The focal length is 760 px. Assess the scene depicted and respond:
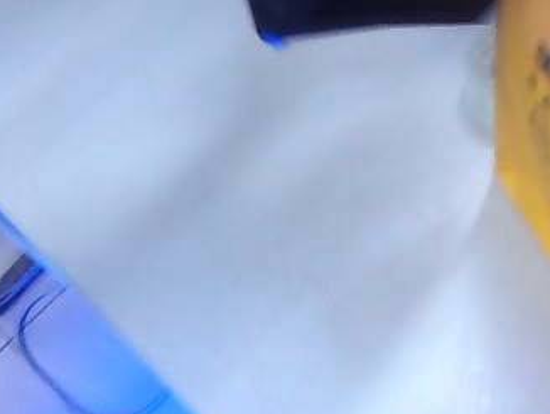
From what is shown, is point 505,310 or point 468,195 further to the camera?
point 468,195

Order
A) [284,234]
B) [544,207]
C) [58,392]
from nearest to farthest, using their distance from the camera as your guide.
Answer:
1. [544,207]
2. [284,234]
3. [58,392]

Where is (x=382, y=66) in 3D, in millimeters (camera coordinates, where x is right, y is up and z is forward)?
(48, 63, 341)

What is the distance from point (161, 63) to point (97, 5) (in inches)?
2.31

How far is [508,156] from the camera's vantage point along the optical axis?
0.910 feet

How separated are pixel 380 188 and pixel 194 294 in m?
0.086

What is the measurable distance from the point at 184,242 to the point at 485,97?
141 mm

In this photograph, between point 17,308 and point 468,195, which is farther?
point 17,308

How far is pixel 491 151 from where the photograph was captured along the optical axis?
0.308 meters

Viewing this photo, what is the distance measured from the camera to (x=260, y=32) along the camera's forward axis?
0.637 feet

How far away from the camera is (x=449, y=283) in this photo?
0.935ft

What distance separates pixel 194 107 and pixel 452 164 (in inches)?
4.78

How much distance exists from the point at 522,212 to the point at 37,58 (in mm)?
249

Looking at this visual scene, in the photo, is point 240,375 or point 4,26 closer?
point 240,375

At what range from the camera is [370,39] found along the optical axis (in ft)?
1.151

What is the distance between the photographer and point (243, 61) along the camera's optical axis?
36.1cm

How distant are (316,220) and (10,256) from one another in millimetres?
1073

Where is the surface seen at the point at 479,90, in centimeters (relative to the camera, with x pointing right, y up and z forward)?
(8.8, 5.0, 32.4)

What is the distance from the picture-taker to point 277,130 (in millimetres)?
337

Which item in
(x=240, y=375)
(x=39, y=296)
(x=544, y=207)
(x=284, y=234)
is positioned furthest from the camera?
(x=39, y=296)

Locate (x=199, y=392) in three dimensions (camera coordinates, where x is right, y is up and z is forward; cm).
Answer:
(-2.7, -6.8, 28.7)

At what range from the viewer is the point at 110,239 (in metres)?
0.329

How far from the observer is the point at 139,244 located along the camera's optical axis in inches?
12.75
